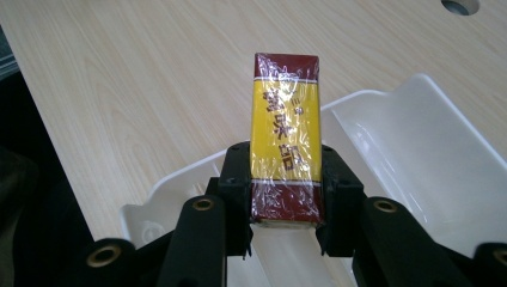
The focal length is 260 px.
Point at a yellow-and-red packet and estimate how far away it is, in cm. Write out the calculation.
Location: (286, 160)
Edge pixels: (283, 54), (287, 224)
Apparent span = sqrt((287 - 283)^2 + (224 - 54)^2) = 170 px
True span ≈ 6.2 cm
Distance = focal length * true span / apparent span = 260 * 6.2 / 170 = 9.5 cm
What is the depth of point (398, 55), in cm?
30.7
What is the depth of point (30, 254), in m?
0.327
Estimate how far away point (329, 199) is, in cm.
7.9
